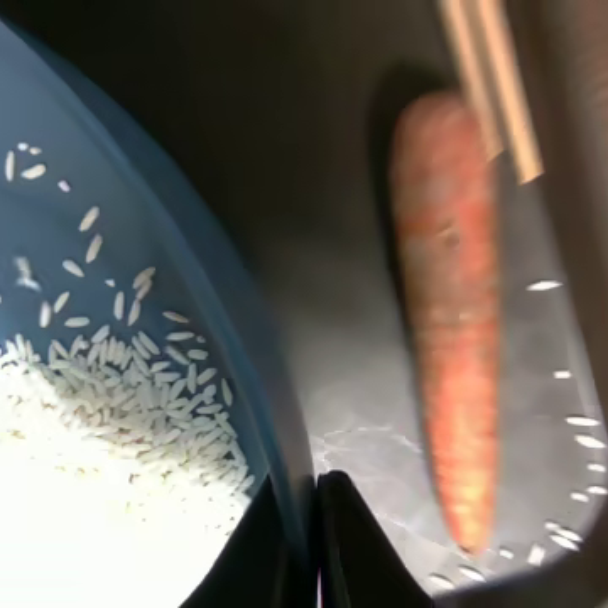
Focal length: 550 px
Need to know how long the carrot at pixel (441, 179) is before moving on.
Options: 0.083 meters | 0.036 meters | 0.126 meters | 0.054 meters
0.126 meters

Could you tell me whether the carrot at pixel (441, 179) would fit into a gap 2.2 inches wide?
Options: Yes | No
Yes

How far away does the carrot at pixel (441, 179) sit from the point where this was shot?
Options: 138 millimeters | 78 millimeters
138 millimeters

